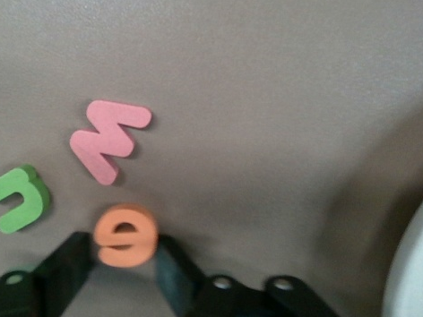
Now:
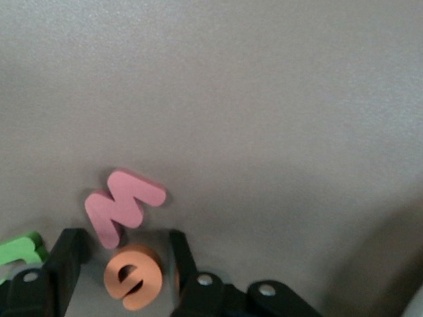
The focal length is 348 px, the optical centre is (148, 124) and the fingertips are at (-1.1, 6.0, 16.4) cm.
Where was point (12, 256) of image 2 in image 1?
[6, 191]
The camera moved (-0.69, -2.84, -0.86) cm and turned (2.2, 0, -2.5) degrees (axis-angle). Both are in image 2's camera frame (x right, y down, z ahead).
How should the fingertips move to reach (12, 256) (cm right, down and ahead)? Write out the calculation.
In image 1: (6, 191)
Lens distortion: small
Without the rotation = (6, 191) rotated by (-2.2, 0, 2.5) degrees = (2, 199)
Parallax in y = 199 - 256 = -57 px
Pixels from centre = 199 - 124 = 75 px
Depth = (focal length * move down - pixels from centre * move ahead) / parallax = (348 * (-2.84) - 75 * (-0.86)) / (-57) = (-988.32 - (-64.5)) / (-57) = -923.82 / (-57) = 16.2 cm
Right of the camera = (x - centre x) * depth / focal length = (12 - 148) * 16.2 / 348 = -6.3 cm
Down from the camera = (y - centre y) * depth / focal length = (256 - 124) * 16.2 / 348 = 6.1 cm
From the fingertips = (right, down, depth) - fingertips = (-6.3, 6.1, 16.2) - (-1.1, 6.0, 16.4) = (-5.2, 0.1, -0.2) cm
Between the fingers? no
